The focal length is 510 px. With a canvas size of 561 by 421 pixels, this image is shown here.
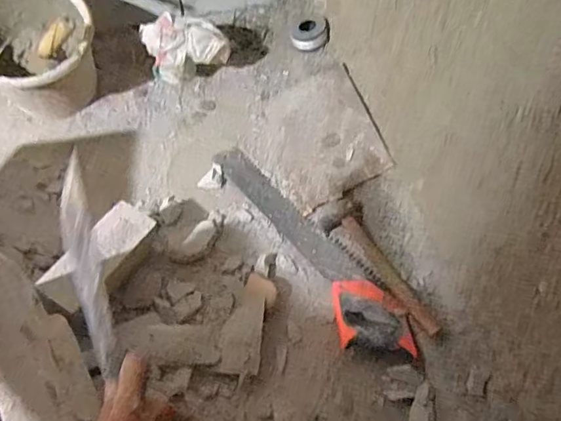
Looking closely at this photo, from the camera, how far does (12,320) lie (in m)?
0.566

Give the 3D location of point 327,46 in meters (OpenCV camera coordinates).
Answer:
(0.108, -0.376, 1.177)

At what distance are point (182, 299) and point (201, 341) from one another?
0.093 meters

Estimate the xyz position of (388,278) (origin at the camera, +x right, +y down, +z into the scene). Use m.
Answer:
(0.184, 0.116, 0.877)

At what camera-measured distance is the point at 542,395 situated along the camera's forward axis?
64.9 centimetres

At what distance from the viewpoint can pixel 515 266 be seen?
0.649 m

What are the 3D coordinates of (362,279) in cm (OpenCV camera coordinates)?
(14.4, 12.1, 90.0)

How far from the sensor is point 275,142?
43.44 inches

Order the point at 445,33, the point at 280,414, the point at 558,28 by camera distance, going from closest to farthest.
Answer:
the point at 558,28
the point at 445,33
the point at 280,414

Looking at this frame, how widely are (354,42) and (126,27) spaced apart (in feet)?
1.937

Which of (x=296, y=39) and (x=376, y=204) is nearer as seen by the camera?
(x=376, y=204)

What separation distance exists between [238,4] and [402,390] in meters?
0.995

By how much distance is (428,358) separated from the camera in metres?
0.800

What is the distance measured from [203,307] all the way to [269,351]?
13.7cm

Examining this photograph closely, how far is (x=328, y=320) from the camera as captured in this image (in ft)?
2.853

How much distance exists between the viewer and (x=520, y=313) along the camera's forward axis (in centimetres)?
66.3

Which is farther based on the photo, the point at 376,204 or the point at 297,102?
the point at 297,102

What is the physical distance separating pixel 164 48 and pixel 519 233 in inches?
32.59

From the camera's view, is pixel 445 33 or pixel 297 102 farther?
pixel 297 102

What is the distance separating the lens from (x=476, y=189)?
0.698m

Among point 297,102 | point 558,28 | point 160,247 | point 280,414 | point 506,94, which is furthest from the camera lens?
point 297,102

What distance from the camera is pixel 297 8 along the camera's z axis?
1265 millimetres

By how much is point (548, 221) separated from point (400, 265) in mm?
332
